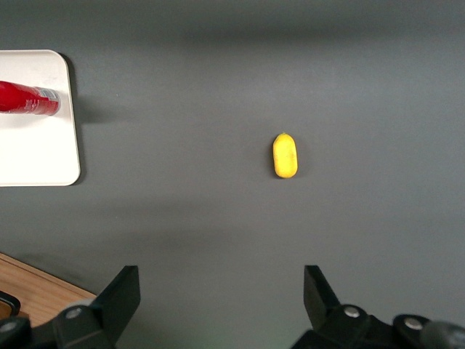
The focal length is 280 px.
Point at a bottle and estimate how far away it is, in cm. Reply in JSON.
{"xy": [18, 98], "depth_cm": 45.4}
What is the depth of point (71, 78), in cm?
54.7
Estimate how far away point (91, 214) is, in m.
0.598
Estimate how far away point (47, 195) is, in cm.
59.0
